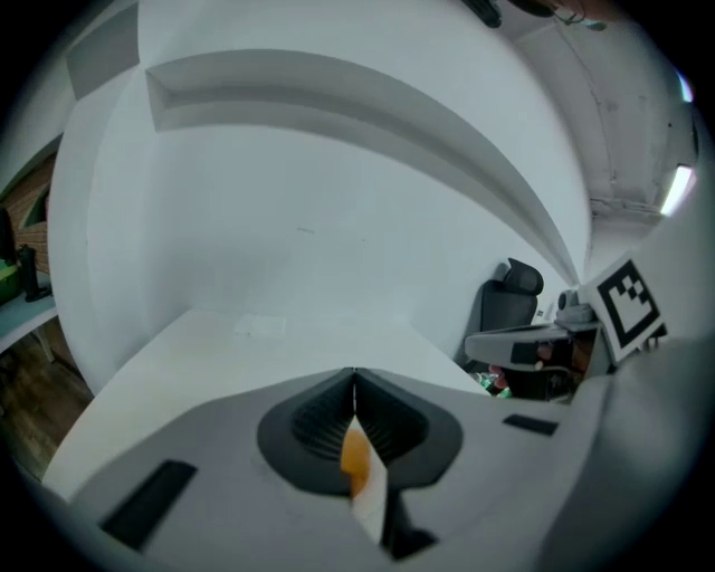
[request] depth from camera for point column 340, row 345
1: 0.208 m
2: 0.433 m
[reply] 2
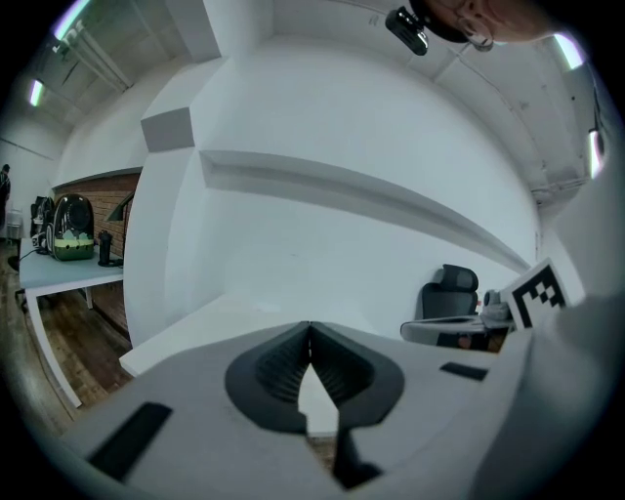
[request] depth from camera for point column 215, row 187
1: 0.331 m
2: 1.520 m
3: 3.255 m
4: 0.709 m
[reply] 4
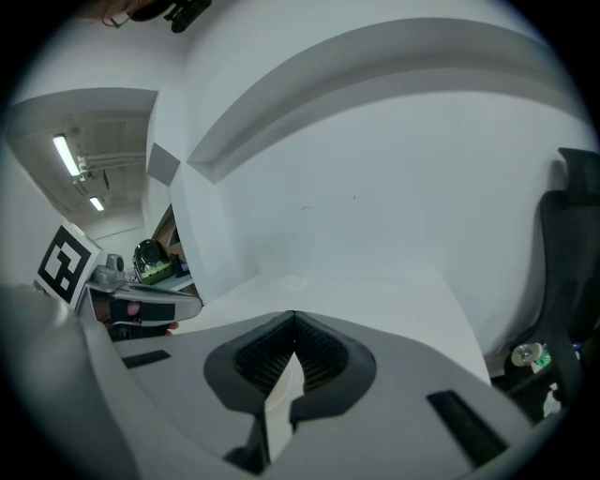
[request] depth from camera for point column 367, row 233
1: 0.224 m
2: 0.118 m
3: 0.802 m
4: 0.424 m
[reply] 4
